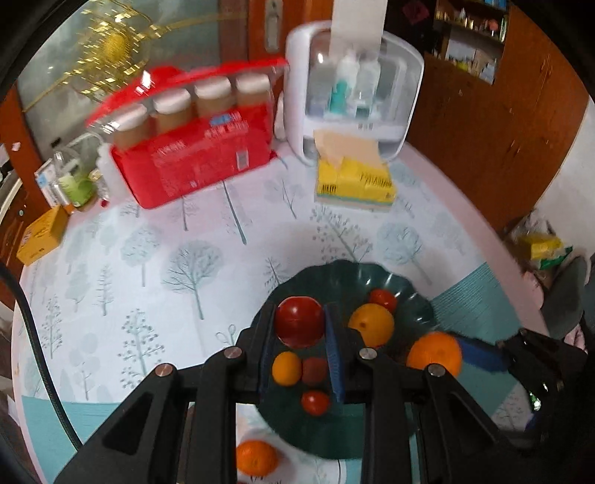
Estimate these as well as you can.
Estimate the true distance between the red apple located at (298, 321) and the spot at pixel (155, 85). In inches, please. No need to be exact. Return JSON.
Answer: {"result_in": 14}
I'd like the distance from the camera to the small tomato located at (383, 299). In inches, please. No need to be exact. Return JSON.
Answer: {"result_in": 10}
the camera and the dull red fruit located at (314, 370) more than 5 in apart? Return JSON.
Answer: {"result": true}
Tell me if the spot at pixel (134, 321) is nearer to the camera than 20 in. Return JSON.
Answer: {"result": true}
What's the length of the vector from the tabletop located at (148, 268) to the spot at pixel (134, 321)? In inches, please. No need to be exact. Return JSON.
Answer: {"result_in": 3}
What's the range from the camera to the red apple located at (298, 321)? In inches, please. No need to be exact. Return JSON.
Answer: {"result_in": 4}
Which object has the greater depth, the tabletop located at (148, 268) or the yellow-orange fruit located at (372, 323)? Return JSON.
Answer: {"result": "tabletop"}
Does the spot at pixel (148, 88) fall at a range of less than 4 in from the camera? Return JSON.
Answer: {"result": false}
